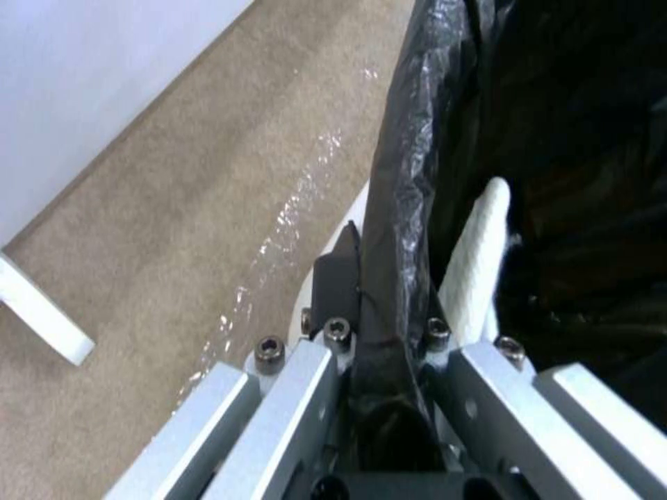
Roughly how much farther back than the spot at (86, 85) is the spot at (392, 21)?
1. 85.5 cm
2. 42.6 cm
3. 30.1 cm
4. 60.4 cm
3

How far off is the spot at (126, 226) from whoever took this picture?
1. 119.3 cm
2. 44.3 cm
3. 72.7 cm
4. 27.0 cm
2

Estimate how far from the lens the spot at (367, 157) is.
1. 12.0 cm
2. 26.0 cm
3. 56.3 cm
3

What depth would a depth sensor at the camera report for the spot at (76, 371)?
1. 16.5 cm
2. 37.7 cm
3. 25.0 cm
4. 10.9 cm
2

